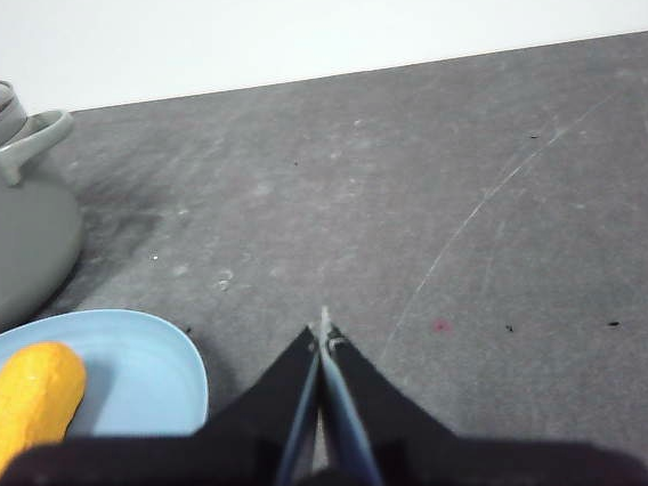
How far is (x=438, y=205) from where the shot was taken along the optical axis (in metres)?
0.40

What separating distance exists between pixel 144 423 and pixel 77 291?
16.3cm

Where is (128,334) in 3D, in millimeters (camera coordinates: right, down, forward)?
(-120, 56, 316)

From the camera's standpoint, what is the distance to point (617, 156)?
1.340 feet

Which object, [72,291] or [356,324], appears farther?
[72,291]

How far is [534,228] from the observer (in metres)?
0.35

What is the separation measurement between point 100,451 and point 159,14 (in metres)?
0.78

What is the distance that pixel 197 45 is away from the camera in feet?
2.43

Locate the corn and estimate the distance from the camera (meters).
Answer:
[23,416], 0.242 meters

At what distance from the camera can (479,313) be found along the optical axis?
296 millimetres

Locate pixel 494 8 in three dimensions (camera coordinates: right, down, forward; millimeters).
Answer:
(218, -301, 661)

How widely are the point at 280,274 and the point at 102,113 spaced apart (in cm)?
56.6

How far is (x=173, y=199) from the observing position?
49.3 cm

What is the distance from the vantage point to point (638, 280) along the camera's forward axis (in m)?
0.29

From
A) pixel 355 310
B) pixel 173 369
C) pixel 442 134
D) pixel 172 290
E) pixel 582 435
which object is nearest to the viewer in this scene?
pixel 582 435

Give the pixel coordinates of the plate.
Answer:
[140,355]

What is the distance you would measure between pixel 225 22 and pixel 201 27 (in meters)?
0.04

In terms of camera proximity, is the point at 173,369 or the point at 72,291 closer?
the point at 173,369

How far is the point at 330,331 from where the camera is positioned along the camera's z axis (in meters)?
0.12
